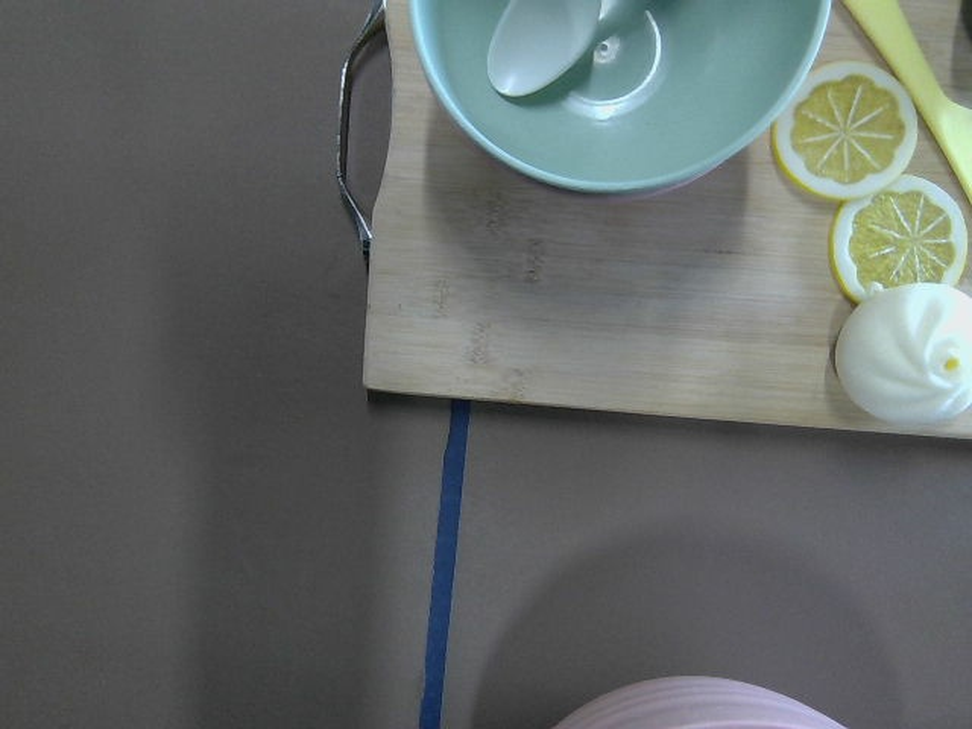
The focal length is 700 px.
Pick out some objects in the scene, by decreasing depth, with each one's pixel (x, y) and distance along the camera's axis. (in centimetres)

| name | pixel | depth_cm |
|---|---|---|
| wooden cutting board | [716, 296] | 30.9 |
| lemon slice | [912, 230] | 30.4 |
| lemon slice | [849, 129] | 30.1 |
| green bowl | [659, 100] | 27.8 |

